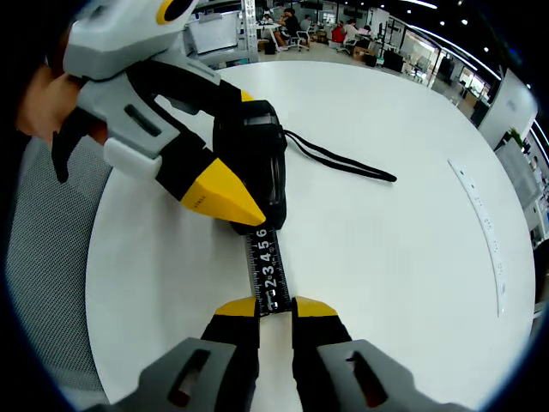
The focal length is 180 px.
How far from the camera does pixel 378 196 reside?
170 mm

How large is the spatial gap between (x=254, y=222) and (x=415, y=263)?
0.515ft

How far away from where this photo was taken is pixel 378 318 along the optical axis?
0.11 m

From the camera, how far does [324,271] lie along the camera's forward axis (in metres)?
0.14

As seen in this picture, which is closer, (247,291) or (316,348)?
(316,348)

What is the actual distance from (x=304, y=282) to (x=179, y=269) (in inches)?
4.22

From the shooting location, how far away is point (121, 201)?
0.570 feet

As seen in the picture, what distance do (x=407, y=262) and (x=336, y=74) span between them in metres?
0.45

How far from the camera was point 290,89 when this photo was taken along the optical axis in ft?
0.93

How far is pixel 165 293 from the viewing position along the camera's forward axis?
0.414ft

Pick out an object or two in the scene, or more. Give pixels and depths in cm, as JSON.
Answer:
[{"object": "case", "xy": [253, 158], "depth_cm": 10.5}]

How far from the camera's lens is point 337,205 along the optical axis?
0.540 feet

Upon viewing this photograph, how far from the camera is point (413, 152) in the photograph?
0.679 ft

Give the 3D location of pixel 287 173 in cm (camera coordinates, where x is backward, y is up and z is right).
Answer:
(-18.3, 3.9, 1.1)

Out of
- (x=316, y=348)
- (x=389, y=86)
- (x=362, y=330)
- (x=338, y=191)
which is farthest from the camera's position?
(x=389, y=86)

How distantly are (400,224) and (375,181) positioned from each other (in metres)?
0.06

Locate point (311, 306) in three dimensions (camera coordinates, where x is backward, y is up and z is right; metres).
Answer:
(-0.092, -0.054, 0.020)

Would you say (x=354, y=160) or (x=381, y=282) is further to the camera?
(x=354, y=160)
